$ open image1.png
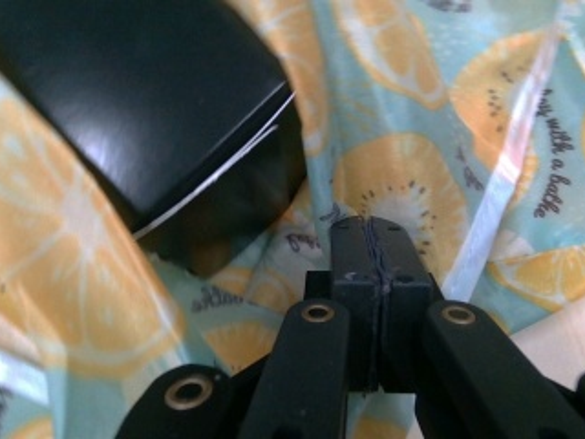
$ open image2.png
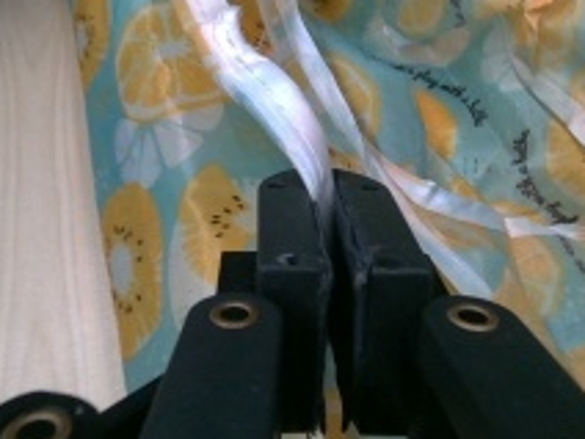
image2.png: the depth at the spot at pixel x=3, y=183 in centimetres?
25.1 centimetres
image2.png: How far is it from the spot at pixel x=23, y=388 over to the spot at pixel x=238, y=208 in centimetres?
10.8 centimetres
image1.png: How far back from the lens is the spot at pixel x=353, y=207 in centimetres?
11.6 centimetres
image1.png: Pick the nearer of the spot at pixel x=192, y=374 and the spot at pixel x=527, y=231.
the spot at pixel x=192, y=374
